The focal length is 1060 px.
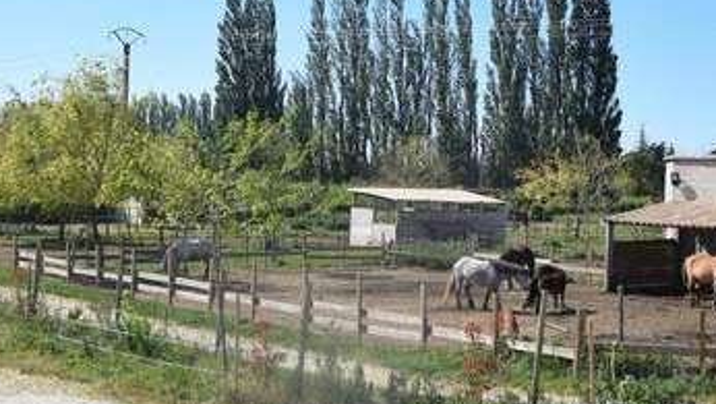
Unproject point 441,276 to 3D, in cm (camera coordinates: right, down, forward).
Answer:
(261, 231, 3311)

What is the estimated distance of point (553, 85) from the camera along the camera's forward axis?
62811 millimetres

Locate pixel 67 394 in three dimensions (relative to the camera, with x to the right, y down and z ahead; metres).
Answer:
(-3.83, 2.53, 14.06)

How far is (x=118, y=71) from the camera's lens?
34082 millimetres

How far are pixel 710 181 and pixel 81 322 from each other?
2125 centimetres

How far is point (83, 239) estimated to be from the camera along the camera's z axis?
38.6 metres

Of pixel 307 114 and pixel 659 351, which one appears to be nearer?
pixel 659 351

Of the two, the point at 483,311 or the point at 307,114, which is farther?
the point at 307,114

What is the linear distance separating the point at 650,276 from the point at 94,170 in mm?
16423

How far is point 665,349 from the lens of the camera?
48.5 feet

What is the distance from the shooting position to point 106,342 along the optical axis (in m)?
16.4

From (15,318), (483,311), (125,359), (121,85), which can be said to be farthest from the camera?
(121,85)

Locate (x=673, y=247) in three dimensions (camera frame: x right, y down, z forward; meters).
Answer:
(9.16, 1.31, 30.81)

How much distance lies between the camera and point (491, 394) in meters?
13.9

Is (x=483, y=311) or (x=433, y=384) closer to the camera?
(x=433, y=384)

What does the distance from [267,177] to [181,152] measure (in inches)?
128

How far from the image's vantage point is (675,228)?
31.6 meters

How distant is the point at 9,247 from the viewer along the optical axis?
38679mm

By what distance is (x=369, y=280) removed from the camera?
29.7 metres

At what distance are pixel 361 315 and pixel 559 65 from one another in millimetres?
49006

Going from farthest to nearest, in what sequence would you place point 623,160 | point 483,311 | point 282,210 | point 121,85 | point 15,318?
point 623,160
point 282,210
point 121,85
point 483,311
point 15,318

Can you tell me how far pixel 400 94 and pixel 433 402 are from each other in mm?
56781

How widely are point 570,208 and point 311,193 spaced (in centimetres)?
1783
